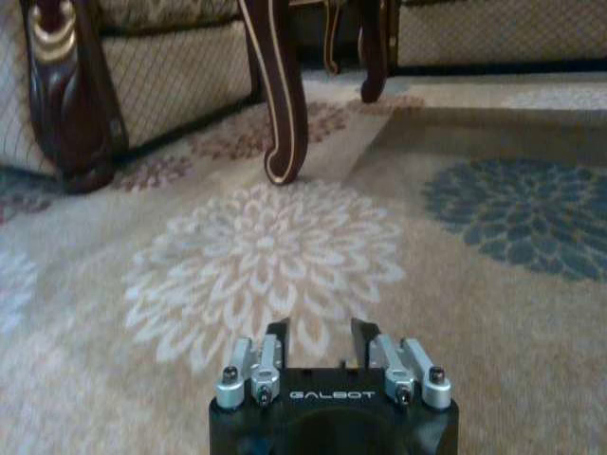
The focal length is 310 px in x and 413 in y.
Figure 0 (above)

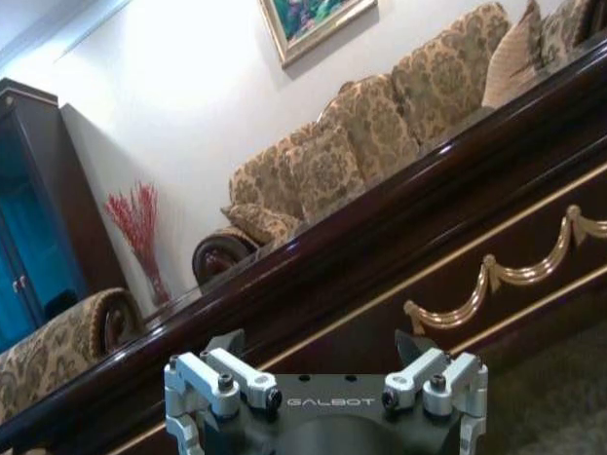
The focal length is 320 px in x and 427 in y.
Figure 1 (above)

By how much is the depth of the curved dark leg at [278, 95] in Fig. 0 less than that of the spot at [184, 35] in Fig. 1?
1936 millimetres
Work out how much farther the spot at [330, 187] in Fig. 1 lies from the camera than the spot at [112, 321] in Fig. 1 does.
704 millimetres
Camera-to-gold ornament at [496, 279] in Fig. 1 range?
419 millimetres
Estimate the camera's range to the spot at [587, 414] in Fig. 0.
265 millimetres
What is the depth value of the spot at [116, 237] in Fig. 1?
2702 millimetres
